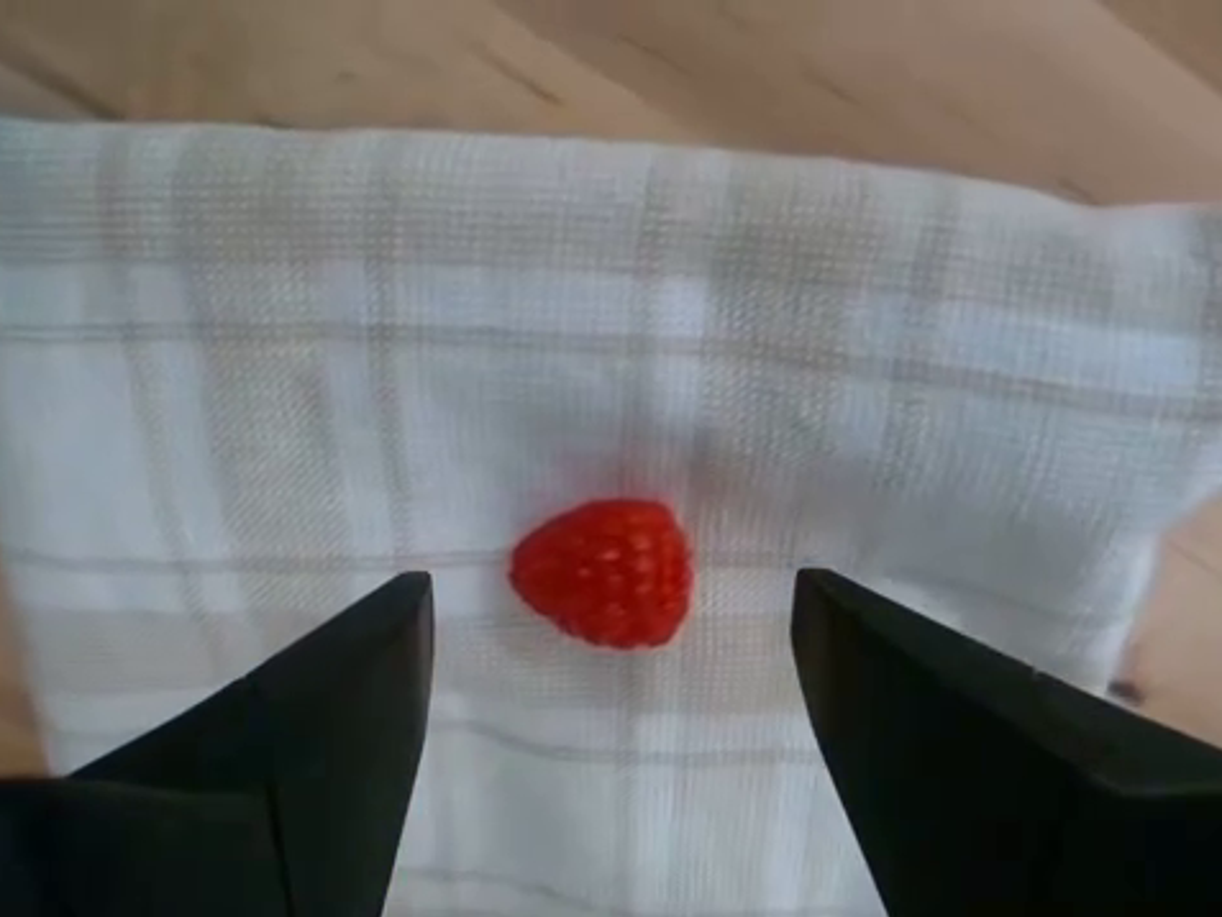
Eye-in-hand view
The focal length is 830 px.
A gripper closing on the bright red raspberry needs an opening of about 3cm.
